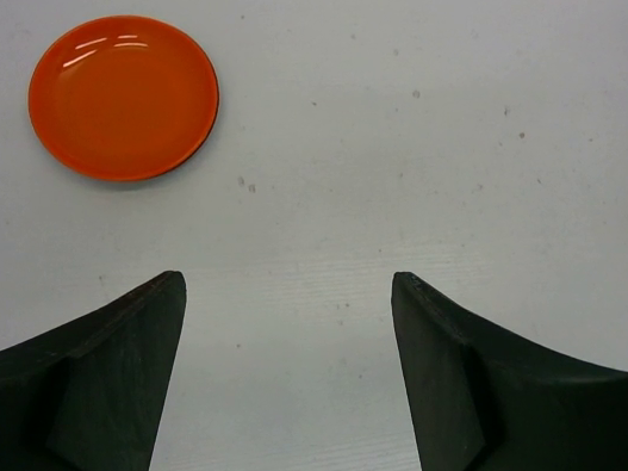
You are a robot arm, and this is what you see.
The spot at x=594, y=115 nearer to the lens than the spot at x=536, y=349? Write 1 for yes and 0 for no.

0

Less than 30cm between the lens and the orange plate near x=123, y=97? Write 1 for yes and 0 for no.

0

Next, the distance between the spot at x=594, y=115 and the orange plate near x=123, y=97. In centimeters, please.

44.1cm

Please determine how far apart the spot at x=335, y=45 and the spot at x=192, y=209 are. In centimeters, please.

20.4cm

Give the depth of the spot at x=281, y=439 relative to the camera. In centimeters, please.

36.1cm

Work out how far the spot at x=192, y=209 is from the camera's viewpoint. In centimeters, please.

38.9cm

Compute the norm of the vector from the spot at x=281, y=439 to the spot at x=536, y=349. In centimeters, please.

31.5cm

How far from the camera would you say the spot at x=322, y=276 is (centimeters)?

39.1cm

